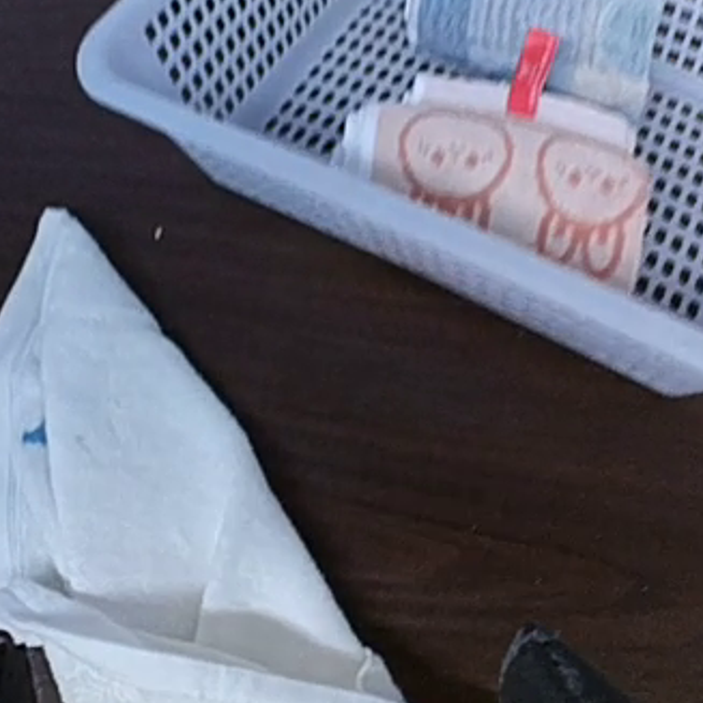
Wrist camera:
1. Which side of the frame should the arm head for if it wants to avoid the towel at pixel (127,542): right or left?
Right
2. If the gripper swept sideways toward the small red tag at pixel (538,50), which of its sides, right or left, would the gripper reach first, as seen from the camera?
Left
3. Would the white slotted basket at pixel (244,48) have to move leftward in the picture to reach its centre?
No
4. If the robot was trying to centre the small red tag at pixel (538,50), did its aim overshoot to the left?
Yes
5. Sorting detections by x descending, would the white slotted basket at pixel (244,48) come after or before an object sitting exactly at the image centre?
After
